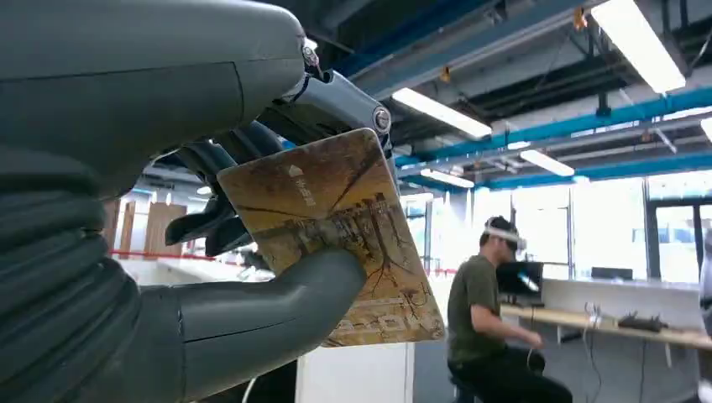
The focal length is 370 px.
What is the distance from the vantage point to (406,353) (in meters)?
0.58

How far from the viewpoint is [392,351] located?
1.858ft

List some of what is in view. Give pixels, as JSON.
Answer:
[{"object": "brown illustrated card", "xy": [336, 227]}]
